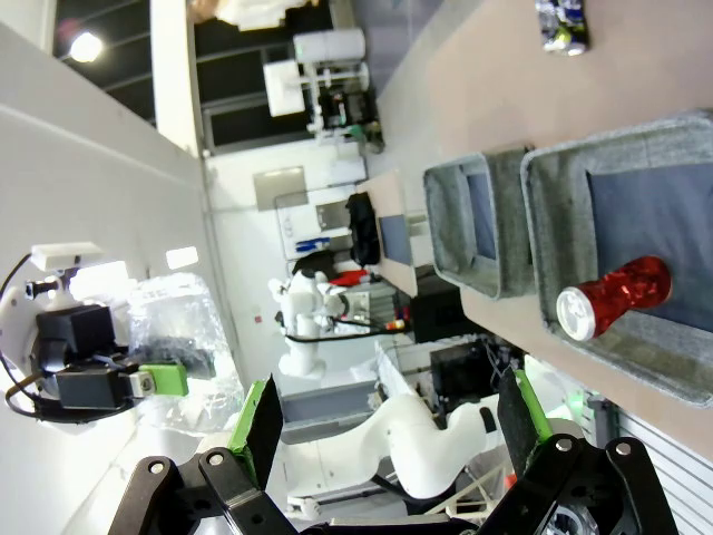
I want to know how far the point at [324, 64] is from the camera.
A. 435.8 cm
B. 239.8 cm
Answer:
A
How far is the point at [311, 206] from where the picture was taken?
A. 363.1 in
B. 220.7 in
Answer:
B
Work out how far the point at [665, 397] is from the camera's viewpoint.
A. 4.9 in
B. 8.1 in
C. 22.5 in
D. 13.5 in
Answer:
D
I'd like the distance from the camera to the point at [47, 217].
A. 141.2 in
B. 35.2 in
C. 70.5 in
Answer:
C
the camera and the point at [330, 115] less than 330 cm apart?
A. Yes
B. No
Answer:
B
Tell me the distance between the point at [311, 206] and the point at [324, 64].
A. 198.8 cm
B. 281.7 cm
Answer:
A
